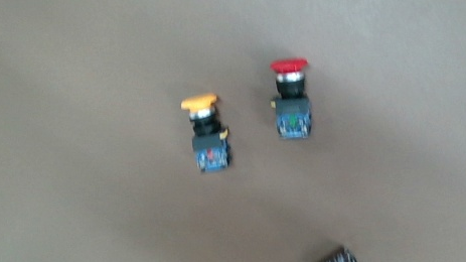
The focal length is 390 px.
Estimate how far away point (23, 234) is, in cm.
52.8
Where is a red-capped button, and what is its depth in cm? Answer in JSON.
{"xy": [289, 66], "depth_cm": 38.2}
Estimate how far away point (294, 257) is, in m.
0.479
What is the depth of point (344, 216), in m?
0.453
